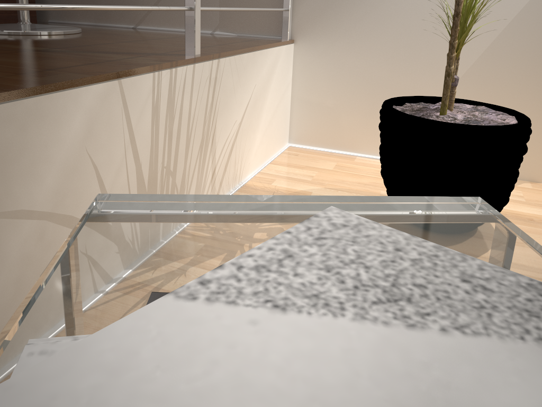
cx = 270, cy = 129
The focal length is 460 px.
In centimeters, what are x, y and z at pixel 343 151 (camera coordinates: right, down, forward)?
(30, 9, 192)

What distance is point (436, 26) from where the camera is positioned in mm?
1693

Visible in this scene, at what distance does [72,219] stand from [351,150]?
4.24 ft

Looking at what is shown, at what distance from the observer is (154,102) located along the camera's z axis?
3.32 feet

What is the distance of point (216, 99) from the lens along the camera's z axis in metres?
1.30

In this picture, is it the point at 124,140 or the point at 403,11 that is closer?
the point at 124,140

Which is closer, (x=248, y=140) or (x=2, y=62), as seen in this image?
(x=2, y=62)

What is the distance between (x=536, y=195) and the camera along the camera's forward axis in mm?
1572

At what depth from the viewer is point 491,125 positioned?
44.2 inches

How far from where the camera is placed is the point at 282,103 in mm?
1862

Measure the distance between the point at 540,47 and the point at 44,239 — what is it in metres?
1.61

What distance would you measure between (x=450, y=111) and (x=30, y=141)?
1.05 meters

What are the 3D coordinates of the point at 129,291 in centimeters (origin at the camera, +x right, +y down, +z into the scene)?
(-9, 11, 31)

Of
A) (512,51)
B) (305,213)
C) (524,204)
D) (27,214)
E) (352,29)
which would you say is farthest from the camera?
(352,29)

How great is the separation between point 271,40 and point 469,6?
768 mm

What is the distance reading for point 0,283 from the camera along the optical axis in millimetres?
694

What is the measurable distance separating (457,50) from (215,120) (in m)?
0.68

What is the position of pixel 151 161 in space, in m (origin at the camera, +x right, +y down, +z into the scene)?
(-0.27, 0.07, 1.03)

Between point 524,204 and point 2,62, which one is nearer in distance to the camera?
point 2,62

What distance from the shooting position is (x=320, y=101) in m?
1.91

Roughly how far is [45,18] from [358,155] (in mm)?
1677

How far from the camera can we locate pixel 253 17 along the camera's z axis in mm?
1930

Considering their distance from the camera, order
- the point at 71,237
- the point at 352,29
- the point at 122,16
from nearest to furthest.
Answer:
the point at 71,237 < the point at 352,29 < the point at 122,16
